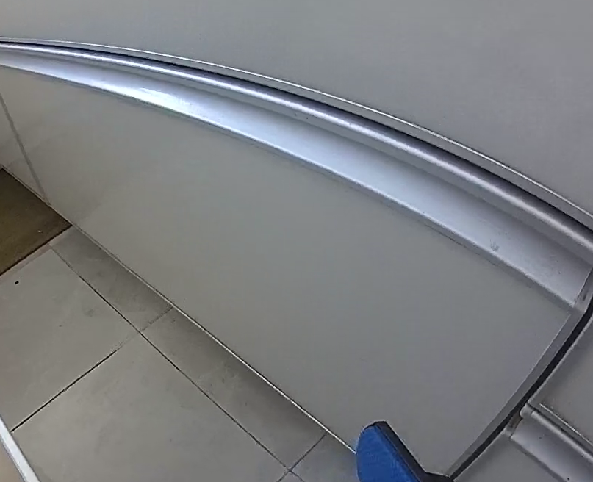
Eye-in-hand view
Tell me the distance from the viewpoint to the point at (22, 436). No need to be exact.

Roughly 19 inches.

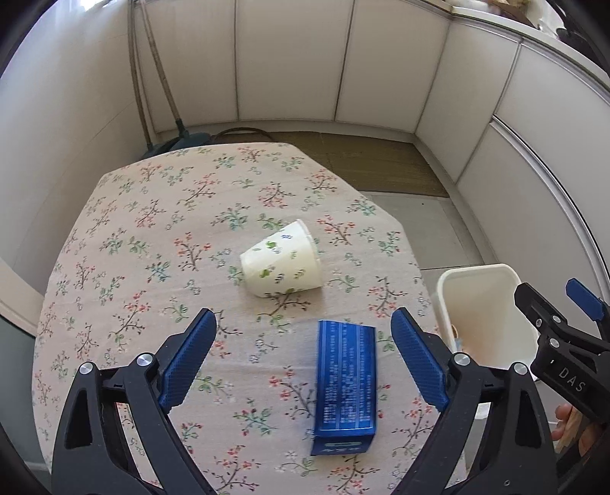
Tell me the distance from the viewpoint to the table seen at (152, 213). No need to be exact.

Roughly 12 inches.

